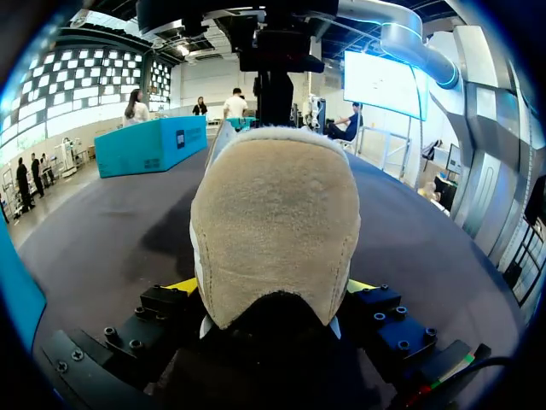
Which is nearer to us in this shot, the surface at [148, 99] or the surface at [232, 233]?
Looks like the surface at [232, 233].

Is the surface at [286, 163] less than 1 inch away from where the picture was taken? Reply YES or NO.
NO

In terms of distance to the camera, which is greater: the surface at [215, 286] or the surface at [385, 182]?
The surface at [385, 182] is further.

Q: distance between the surface at [385, 182] and the surface at [286, 163]?
Approximately 17.6 inches.

Compute the norm of the vector from the surface at [200, 167] to the surface at [148, 99].
262.2 inches

Please tell me the depth of the surface at [290, 108] as seen from the camera.
The surface at [290, 108] sits about 6.6 inches away.

Distance of the surface at [200, 167] from the lens?
Roughly 16.6 inches.

In three-dimensional space, how far apart are the surface at [290, 108] and the surface at [215, 286]?
Estimated: 6.9 inches.

